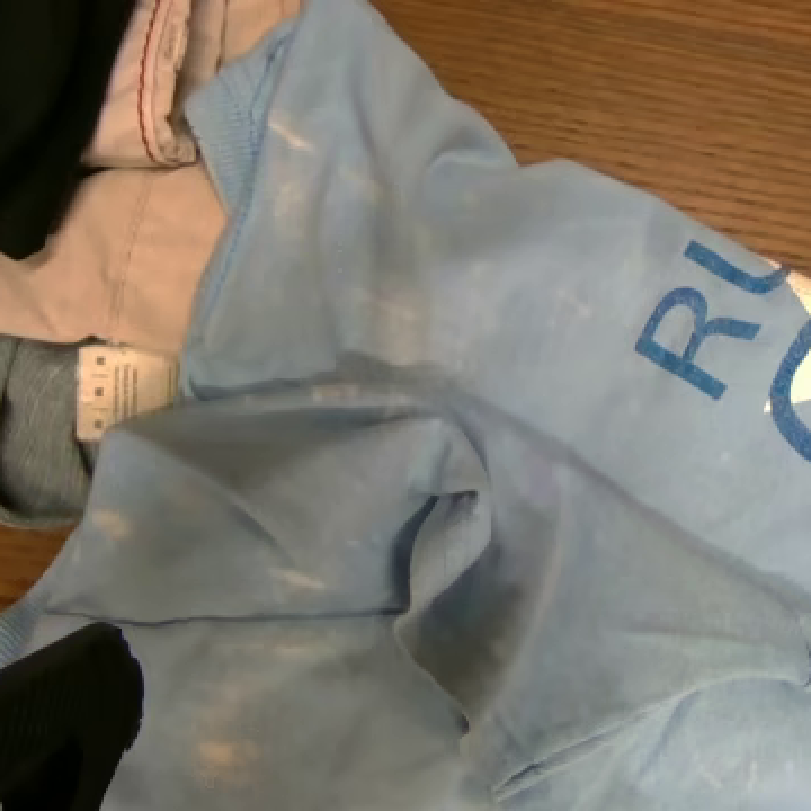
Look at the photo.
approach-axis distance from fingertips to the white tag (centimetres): 11
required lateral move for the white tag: left
